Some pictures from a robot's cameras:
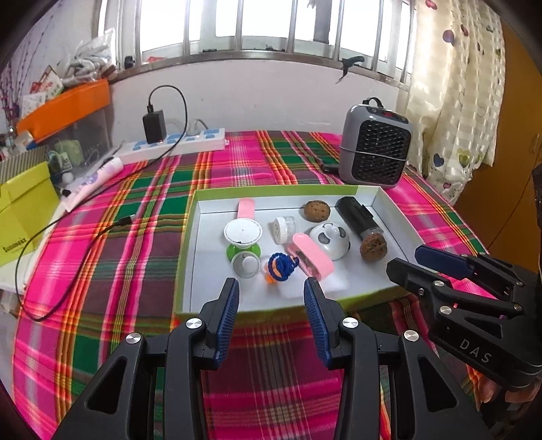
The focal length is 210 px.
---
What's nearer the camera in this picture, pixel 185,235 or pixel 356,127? Pixel 185,235.
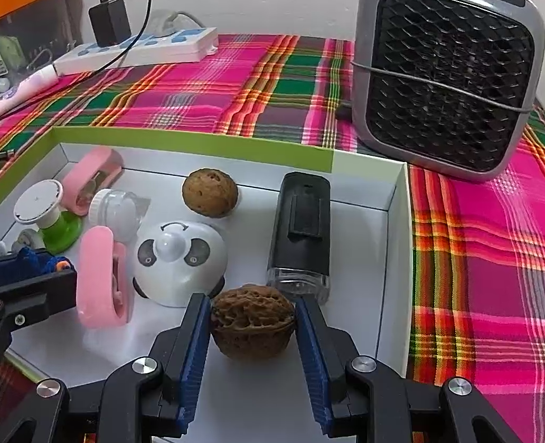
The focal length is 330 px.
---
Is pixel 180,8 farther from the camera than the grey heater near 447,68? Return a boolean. True
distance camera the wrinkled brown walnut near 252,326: 0.106 meters.
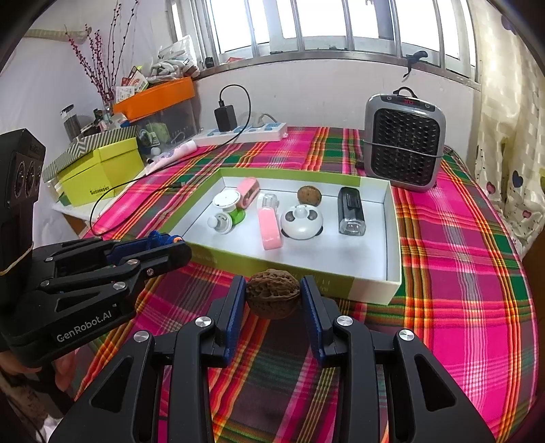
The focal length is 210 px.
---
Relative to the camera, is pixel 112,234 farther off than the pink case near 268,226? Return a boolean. True
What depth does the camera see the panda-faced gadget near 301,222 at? 0.215 meters.
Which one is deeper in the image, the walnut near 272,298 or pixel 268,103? Pixel 268,103.
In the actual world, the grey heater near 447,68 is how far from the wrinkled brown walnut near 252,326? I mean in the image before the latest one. 0.162 meters.
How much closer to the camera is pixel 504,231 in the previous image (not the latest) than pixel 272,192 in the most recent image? 0.126 meters.
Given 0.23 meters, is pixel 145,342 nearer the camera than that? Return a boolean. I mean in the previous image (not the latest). True
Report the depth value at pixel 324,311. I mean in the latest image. 0.084 meters.
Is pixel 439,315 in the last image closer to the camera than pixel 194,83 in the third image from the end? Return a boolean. True
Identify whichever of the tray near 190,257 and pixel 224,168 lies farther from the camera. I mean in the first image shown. Pixel 224,168.
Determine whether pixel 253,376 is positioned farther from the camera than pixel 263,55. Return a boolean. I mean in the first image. False
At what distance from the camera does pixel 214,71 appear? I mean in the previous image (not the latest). 0.322 meters.
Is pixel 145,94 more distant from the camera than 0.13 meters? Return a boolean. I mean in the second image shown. True
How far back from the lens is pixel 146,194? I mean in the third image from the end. 0.273 meters.
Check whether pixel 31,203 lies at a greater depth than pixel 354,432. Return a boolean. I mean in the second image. True
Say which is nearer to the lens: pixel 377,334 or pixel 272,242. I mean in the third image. Pixel 377,334.
